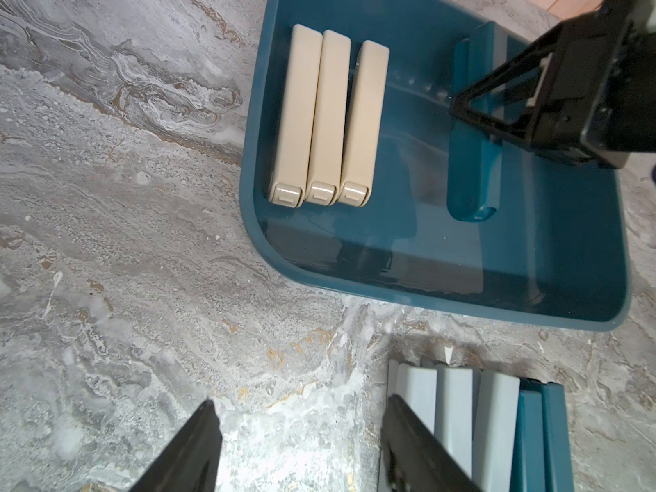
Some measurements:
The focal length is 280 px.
1. distance from camera to the point at x=399, y=69?
(A) 118 mm
(B) 287 mm
(C) 76 mm
(D) 184 mm
B
2. I'm checking: the point at x=331, y=50 further than 95 mm from the camera?
(A) Yes
(B) No
A
3. Report the depth value at the point at x=149, y=101.
(A) 364 mm
(B) 211 mm
B
4. closer one? the point at x=171, y=448 / the point at x=306, y=197
(A) the point at x=306, y=197
(B) the point at x=171, y=448
B
5. Find the distance between the point at x=353, y=60 and the camera.
(A) 270 mm
(B) 492 mm
(C) 898 mm
(D) 148 mm
A
6. Range to the point at x=228, y=272?
(A) 210 mm
(B) 341 mm
(C) 554 mm
A
7. From the point at x=171, y=448, how far is the point at x=306, y=197?
(A) 113 mm
(B) 179 mm
B
